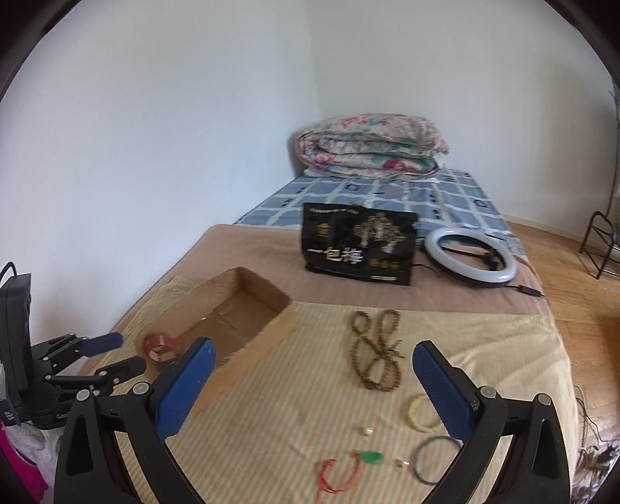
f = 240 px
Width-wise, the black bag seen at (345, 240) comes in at 0.147 m.
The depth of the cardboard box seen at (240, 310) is 0.435 m.
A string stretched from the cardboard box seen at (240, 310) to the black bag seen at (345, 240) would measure 0.246 m.
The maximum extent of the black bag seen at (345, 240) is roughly 0.227 m.
